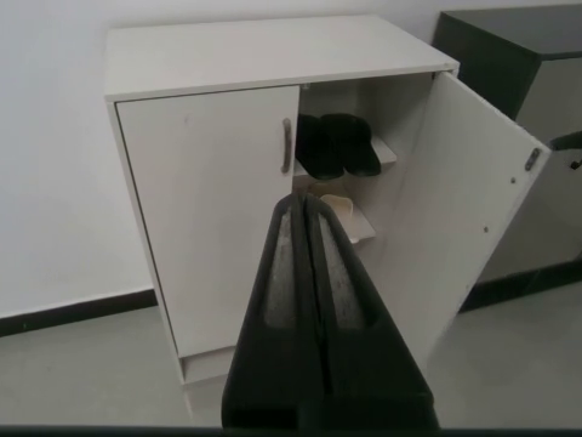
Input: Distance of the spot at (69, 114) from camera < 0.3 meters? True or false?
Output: false
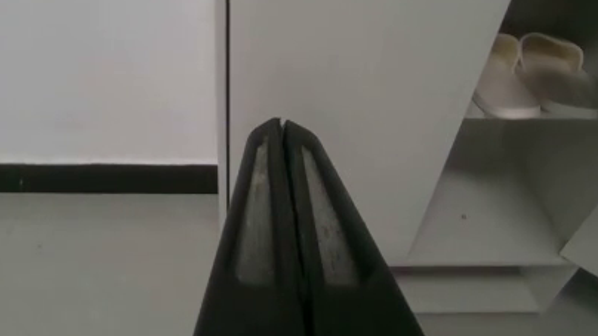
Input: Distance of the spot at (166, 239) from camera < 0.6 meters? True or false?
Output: false
